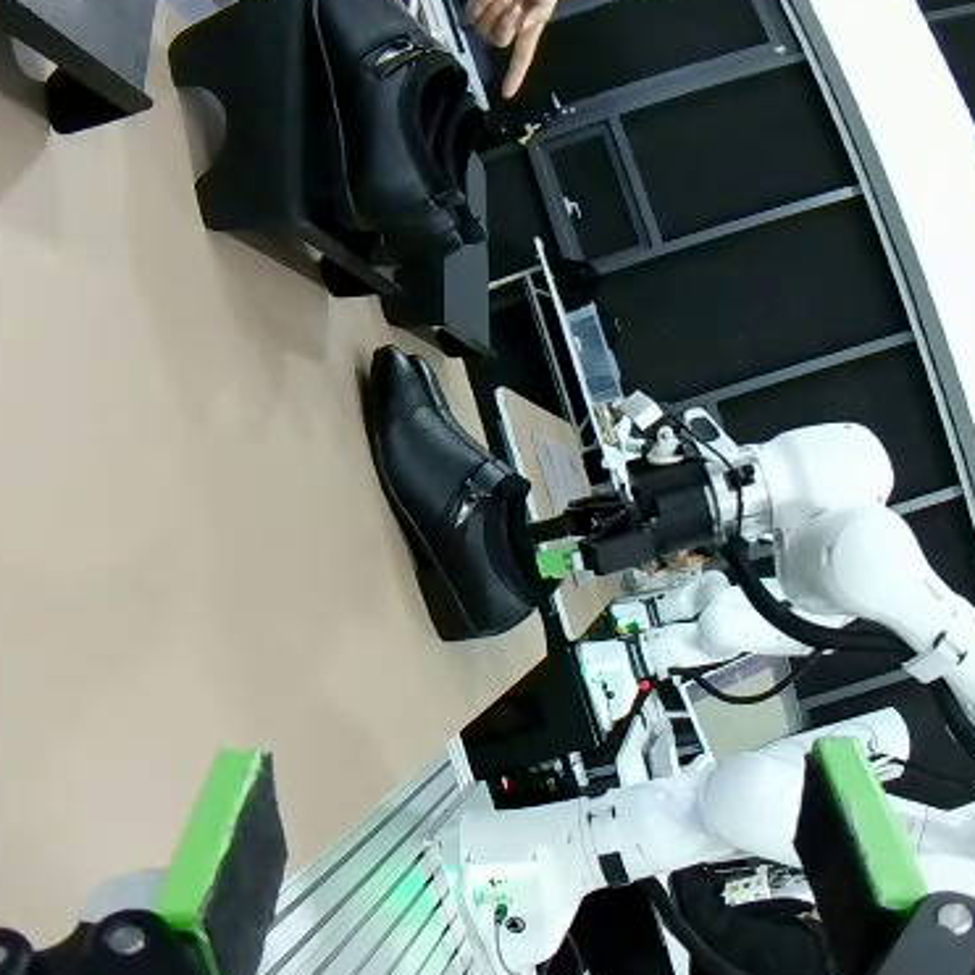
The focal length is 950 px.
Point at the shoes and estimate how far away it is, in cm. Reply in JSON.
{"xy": [450, 503], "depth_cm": 79.5}
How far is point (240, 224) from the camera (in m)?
0.590
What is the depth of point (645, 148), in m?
4.884
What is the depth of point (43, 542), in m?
0.353
